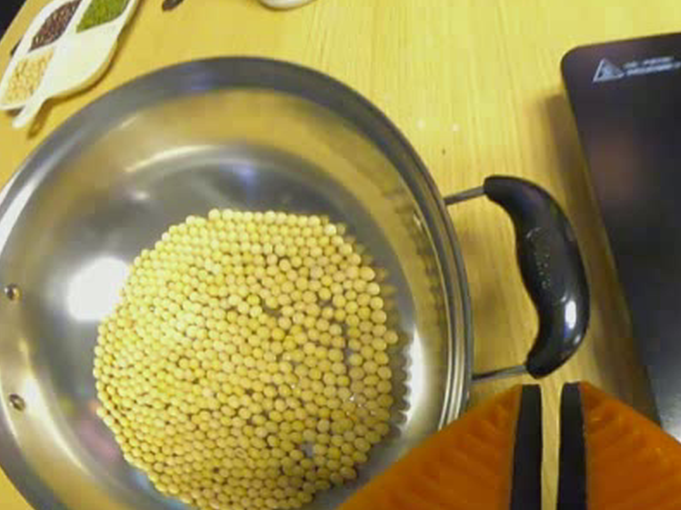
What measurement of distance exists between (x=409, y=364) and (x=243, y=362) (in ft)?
0.278

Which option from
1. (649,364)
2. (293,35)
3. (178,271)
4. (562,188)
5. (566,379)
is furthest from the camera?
(293,35)

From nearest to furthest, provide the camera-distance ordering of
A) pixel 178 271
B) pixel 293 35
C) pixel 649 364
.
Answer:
pixel 649 364 → pixel 178 271 → pixel 293 35

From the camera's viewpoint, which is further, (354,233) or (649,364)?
(354,233)

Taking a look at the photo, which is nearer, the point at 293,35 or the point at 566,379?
the point at 566,379

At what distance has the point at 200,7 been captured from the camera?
432 mm

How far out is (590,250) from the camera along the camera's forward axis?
0.230 metres

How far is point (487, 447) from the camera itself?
116 mm

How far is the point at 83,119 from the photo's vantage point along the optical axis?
28.1cm

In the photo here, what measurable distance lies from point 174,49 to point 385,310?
1.039ft

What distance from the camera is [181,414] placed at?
0.268 meters

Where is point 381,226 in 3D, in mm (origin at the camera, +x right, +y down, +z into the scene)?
(19, -14, 247)

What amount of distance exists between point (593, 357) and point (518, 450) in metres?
0.120

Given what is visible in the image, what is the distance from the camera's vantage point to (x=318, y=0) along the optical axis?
0.381 metres

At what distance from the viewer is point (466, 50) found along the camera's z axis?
0.310 m

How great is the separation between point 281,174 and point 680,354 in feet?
0.673

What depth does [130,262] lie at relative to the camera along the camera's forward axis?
31.1cm

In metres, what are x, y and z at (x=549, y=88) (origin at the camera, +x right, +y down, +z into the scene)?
(0.114, -0.105, 0.277)

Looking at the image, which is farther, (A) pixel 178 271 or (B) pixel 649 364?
(A) pixel 178 271

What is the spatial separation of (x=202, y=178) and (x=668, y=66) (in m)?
0.244

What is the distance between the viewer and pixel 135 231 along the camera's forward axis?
31.0 centimetres

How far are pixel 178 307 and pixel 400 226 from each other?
13.8cm

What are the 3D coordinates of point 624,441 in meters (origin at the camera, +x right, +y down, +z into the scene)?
(0.057, 0.051, 0.106)
